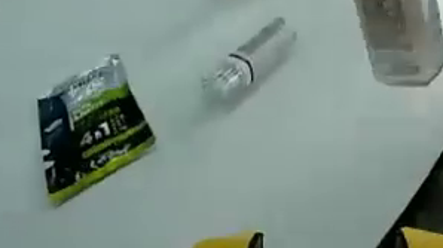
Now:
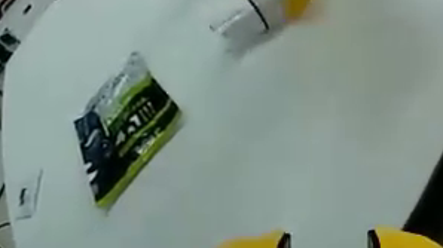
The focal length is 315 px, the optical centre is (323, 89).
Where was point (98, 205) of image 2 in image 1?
[50, 196]
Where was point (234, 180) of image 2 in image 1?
[194, 218]
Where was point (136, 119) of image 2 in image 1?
[105, 126]
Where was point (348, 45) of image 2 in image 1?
[319, 127]
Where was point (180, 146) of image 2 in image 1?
[145, 169]
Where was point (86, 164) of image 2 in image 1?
[44, 150]
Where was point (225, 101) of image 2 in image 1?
[197, 143]
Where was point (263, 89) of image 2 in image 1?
[236, 144]
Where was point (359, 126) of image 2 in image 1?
[313, 202]
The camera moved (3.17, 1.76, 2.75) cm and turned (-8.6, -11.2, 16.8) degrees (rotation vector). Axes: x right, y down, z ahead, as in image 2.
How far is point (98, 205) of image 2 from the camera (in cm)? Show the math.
Same point in image 1: (50, 196)
Lens distortion: too large to triangulate
Estimated depth ≈ 19.9 cm
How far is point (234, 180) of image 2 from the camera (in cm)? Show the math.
Same point in image 1: (194, 218)
Lens distortion: too large to triangulate
Estimated depth ≈ 18.6 cm
